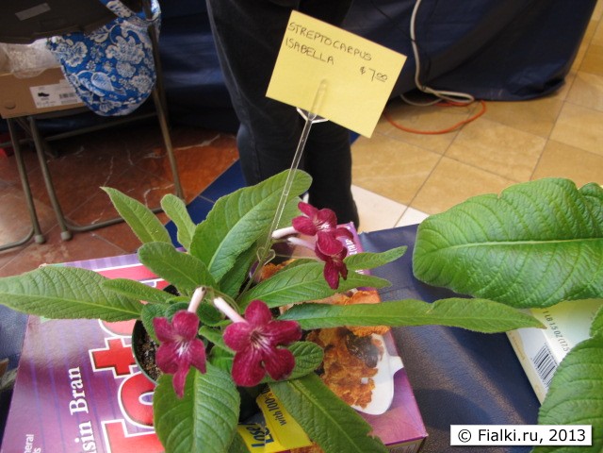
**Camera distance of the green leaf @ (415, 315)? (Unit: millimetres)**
395 mm.

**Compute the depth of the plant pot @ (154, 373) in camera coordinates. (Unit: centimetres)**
41.5 cm.

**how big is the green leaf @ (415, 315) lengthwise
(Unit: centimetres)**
14.2 cm.

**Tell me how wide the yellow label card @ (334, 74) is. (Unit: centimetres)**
6.0 cm.

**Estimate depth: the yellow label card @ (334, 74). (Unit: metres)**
0.372 m.

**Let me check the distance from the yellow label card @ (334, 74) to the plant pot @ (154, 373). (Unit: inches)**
7.7 in.

